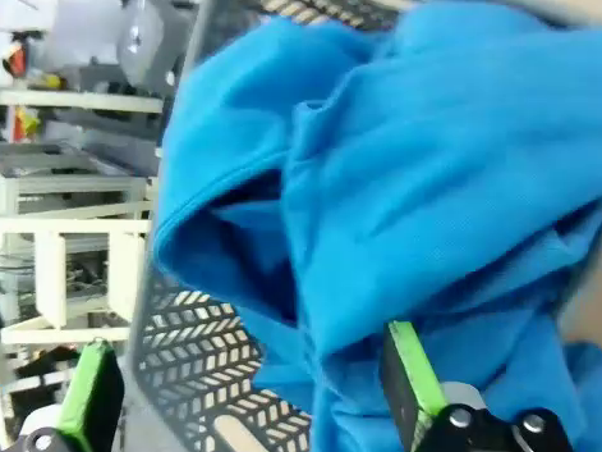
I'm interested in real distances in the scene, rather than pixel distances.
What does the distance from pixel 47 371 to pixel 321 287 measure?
231.3 centimetres

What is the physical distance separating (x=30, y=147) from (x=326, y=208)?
8.565 ft

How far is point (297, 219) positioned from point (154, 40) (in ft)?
4.52

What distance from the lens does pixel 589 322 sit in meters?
0.23

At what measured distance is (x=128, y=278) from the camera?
1.46 metres

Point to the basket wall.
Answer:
(224,398)

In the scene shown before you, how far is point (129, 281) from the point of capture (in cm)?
144.9

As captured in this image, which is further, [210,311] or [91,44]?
[91,44]

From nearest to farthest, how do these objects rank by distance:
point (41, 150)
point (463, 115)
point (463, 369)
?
point (463, 115) < point (463, 369) < point (41, 150)

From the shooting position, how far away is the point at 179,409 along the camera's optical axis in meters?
0.33

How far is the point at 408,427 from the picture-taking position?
0.11 metres

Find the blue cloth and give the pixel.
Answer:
(453,141)

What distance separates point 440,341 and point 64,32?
10.589 feet

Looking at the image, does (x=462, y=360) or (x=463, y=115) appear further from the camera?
(x=462, y=360)

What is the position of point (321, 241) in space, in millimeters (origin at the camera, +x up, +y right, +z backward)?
(-5, 6, -142)

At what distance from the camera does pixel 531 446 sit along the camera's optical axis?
3.25 inches

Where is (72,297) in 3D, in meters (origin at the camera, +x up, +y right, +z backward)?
(-0.293, -0.940, -1.748)

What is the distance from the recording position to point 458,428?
0.09 metres

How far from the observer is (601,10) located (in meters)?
0.20
